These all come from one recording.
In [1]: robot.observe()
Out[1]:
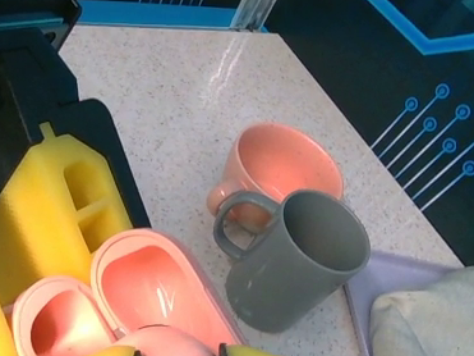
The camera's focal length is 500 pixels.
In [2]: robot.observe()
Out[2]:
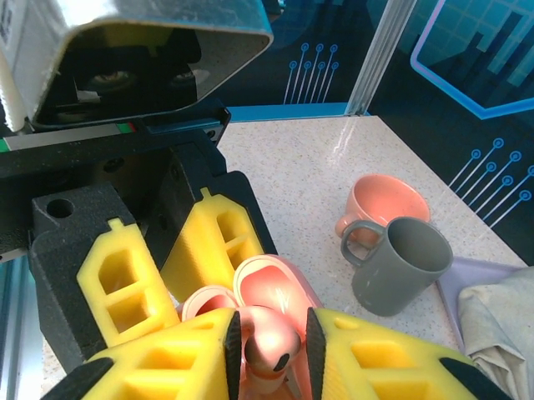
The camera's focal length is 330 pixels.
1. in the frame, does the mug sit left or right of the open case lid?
Right
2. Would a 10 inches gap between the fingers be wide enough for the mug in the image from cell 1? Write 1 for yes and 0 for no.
1
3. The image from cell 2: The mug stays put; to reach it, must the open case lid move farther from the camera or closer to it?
Farther
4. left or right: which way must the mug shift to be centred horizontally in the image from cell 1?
Left
